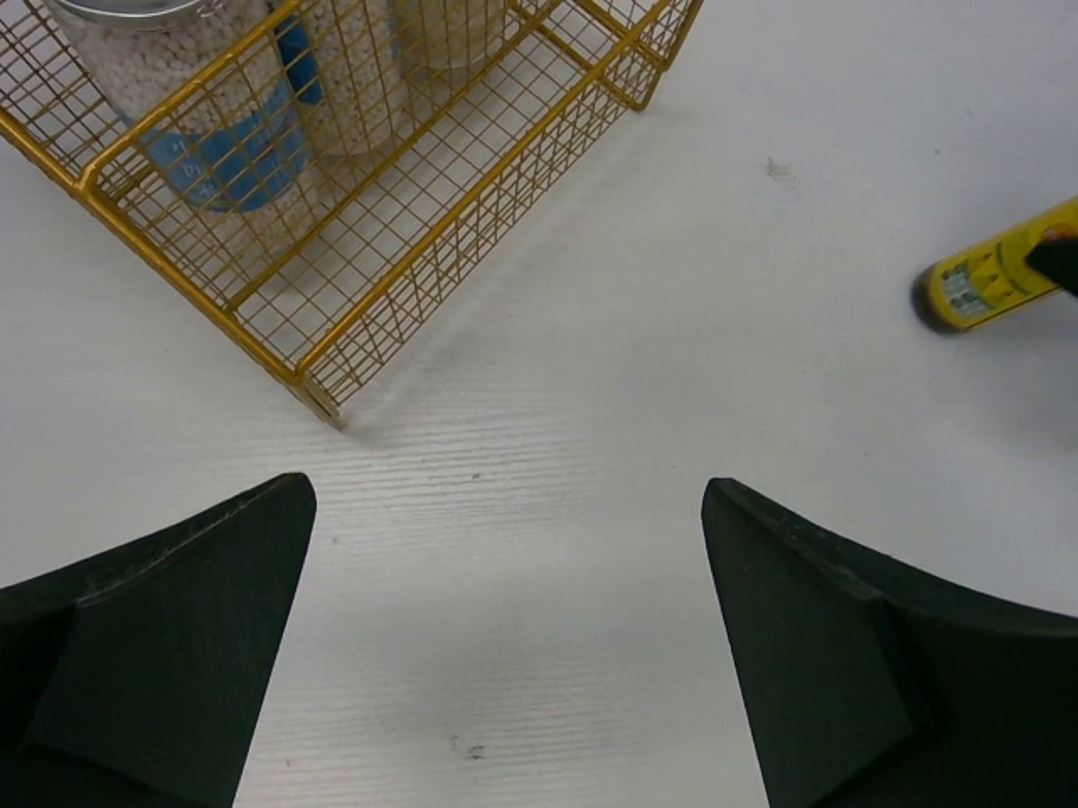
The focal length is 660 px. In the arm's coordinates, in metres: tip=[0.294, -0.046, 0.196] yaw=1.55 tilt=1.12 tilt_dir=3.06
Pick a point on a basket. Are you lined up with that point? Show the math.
Basket: pixel (398, 219)
Where the gripper would land, going straight down: (473, 534)
Gap right in the picture ≈ -0.044 m
Gap up in the picture ≈ 0.164 m
Picture right, in the arm's axes = (cos(yaw), sin(yaw)) = (cos(1.55), sin(1.55)) = (0.021, 1.000)
Picture up, in the arm's axes = (-sin(yaw), cos(yaw)) = (-1.000, 0.021)
Move = gap right · picture right + gap up · picture up = -0.044 · (0.021, 1.000) + 0.164 · (-1.000, 0.021) = (-0.165, -0.041) m
New position = tip + move = (0.294, -0.046) + (-0.165, -0.041) = (0.129, -0.087) m
Distance to move = √((-0.165)² + (-0.041)²) = 0.170 m
Lined up (within 0.02 m)? 0.170 ≥ 0.02, so no
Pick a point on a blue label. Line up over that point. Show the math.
Blue label: pixel (238, 167)
Where the gripper would land, going straight down: (473, 534)
Gap right in the picture ≈ -0.092 m
Gap up in the picture ≈ 0.121 m
Picture right, in the arm's axes = (cos(yaw), sin(yaw)) = (cos(1.55), sin(1.55)) = (0.021, 1.000)
Picture up, in the arm's axes = (-sin(yaw), cos(yaw)) = (-1.000, 0.021)
Move = gap right · picture right + gap up · picture up = -0.092 · (0.021, 1.000) + 0.121 · (-1.000, 0.021) = (-0.123, -0.089) m
New position = tip + move = (0.294, -0.046) + (-0.123, -0.089) = (0.171, -0.135) m
Distance to move = √((-0.123)² + (-0.089)²) = 0.152 m
Already lined up (within 0.02 m)? 0.152 ≥ 0.02, so no
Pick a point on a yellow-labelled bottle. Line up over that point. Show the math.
Yellow-labelled bottle: pixel (986, 281)
Where the gripper would land, going straight down: (473, 534)
Gap right in the picture ≈ 0.255 m
Gap up in the picture ≈ 0.125 m
Picture right, in the arm's axes = (cos(yaw), sin(yaw)) = (cos(1.55), sin(1.55)) = (0.021, 1.000)
Picture up, in the arm's axes = (-sin(yaw), cos(yaw)) = (-1.000, 0.021)
Move = gap right · picture right + gap up · picture up = 0.255 · (0.021, 1.000) + 0.125 · (-1.000, 0.021) = (-0.120, 0.258) m
New position = tip + move = (0.294, -0.046) + (-0.120, 0.258) = (0.174, 0.212) m
Distance to move = √((-0.120)² + 0.258²) = 0.285 m
Already lined up (within 0.02 m)? 0.285 ≥ 0.02, so no
